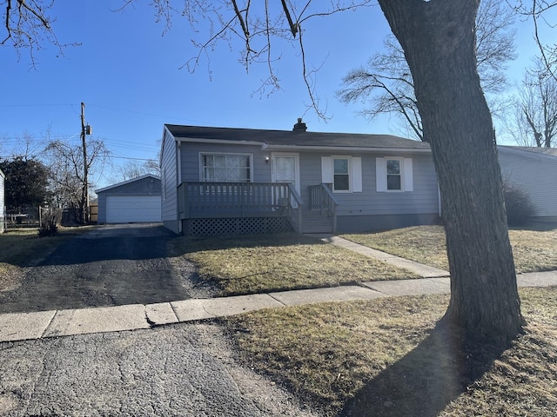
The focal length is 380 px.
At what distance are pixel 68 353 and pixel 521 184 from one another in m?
22.7

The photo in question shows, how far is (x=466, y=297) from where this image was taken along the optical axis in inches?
134

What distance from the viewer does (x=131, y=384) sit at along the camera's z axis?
2.90 meters

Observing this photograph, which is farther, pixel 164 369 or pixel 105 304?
pixel 105 304

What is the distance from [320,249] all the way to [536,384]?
6651mm

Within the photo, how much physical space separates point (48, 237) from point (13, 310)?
797 cm

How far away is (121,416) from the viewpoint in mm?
2451

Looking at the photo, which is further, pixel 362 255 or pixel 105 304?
pixel 362 255

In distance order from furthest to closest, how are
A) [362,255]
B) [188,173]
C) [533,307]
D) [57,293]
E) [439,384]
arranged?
[188,173] → [362,255] → [57,293] → [533,307] → [439,384]

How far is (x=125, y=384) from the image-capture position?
114 inches

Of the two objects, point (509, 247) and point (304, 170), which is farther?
point (304, 170)

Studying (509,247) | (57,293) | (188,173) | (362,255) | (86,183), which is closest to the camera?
(509,247)

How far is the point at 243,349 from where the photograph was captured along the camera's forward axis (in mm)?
3568

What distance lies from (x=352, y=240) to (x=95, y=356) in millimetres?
8579

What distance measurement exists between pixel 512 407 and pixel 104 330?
3.86 m

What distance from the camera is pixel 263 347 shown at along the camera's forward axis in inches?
140

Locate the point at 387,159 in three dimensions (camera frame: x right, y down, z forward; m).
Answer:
(4.27, -1.92, 14.70)

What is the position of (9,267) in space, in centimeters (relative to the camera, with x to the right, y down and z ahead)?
(-530, 115, 739)

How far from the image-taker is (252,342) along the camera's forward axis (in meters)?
3.69

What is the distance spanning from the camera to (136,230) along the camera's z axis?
15.9 m

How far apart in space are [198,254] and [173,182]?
6284 mm

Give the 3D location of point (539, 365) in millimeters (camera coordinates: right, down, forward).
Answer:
(1989, 1199, 2867)

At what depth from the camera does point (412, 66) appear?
3.62m
